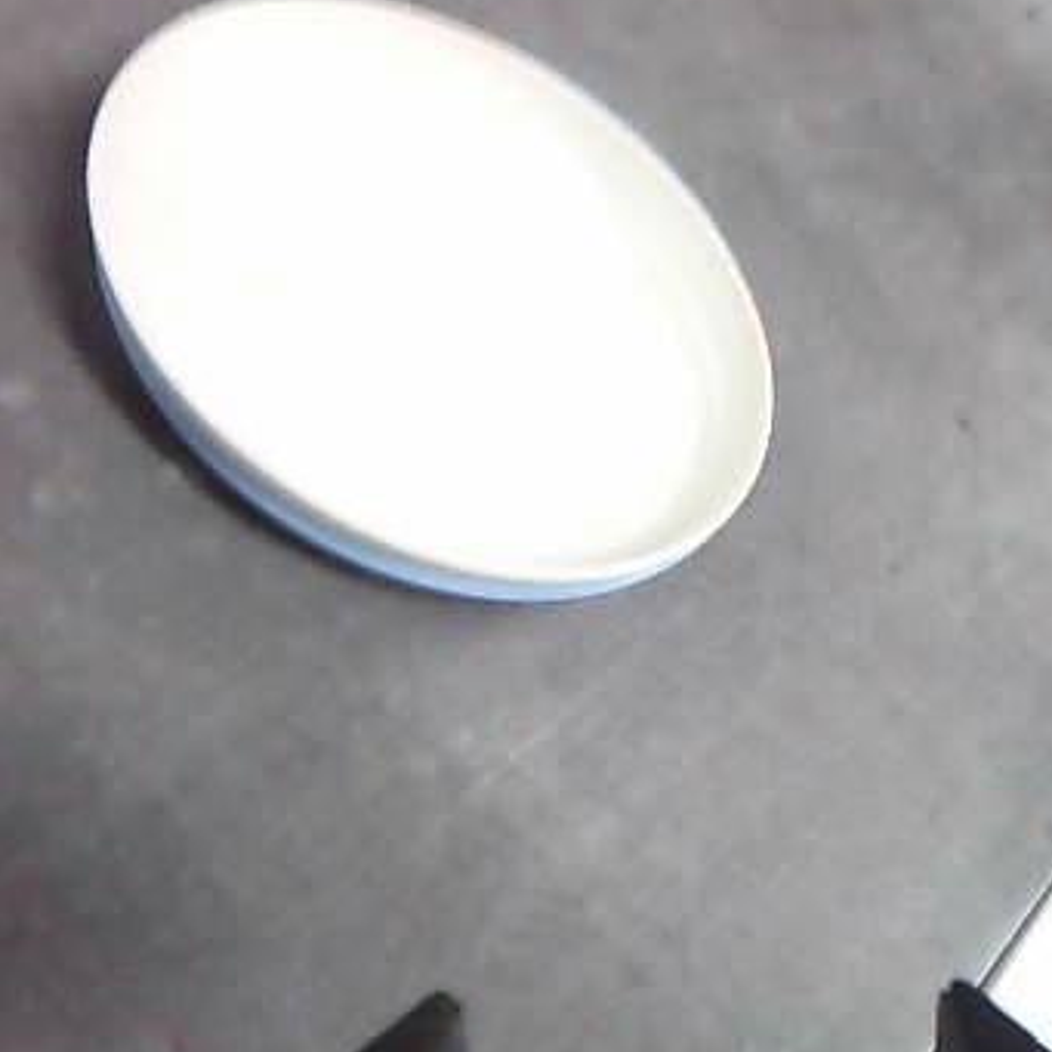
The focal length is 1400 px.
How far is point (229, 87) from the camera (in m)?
0.411
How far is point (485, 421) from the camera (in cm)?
41.9
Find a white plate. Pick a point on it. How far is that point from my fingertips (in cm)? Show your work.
Where the fingertips would meet: at (716, 1029), depth ~ 12.3 cm
White plate: at (430, 288), depth ~ 43.1 cm
Ahead = object depth - fingertip depth = 43.1 - 12.3 = 30.8 cm
Right of the fingertips ~ -8.5 cm
Down from the fingertips ~ -15.4 cm
Total distance = sqrt(ahead**2 + right**2 + down**2) = sqrt(30.8**2 + (-8.5)**2 + (-15.4)**2) = 35.5 cm
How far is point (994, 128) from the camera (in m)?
0.616
